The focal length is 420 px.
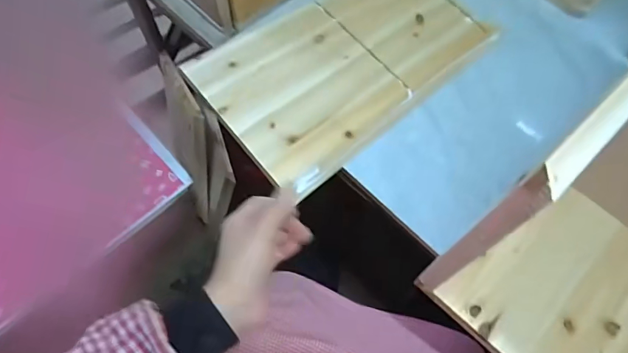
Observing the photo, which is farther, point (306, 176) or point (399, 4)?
point (399, 4)

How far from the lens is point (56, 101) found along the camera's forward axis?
3.340 feet

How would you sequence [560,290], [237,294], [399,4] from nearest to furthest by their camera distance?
[237,294] < [560,290] < [399,4]

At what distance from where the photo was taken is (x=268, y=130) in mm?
481

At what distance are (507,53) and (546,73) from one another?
58 mm

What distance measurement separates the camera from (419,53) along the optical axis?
0.54 metres

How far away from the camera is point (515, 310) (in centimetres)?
39.3

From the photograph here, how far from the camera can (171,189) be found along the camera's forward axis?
0.76m

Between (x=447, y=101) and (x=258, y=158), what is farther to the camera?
(x=447, y=101)

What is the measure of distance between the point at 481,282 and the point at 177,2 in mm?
541

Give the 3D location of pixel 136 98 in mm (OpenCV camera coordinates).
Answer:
(-482, -209, 1164)

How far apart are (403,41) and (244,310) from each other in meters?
0.38

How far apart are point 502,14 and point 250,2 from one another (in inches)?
13.82

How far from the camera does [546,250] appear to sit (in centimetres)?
41.8

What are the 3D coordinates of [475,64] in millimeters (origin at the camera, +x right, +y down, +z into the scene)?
(217, -149, 566)

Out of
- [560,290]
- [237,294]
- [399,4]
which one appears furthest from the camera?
[399,4]

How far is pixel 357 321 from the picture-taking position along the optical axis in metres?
0.58

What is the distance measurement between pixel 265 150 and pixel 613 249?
0.38 m

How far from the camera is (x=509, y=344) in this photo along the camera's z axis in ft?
1.25

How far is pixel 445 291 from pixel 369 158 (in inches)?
6.80

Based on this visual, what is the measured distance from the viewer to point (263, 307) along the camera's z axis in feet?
1.23

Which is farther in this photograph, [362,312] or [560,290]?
[362,312]

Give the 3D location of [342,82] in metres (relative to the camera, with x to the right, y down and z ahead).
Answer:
(0.036, -0.113, 0.517)
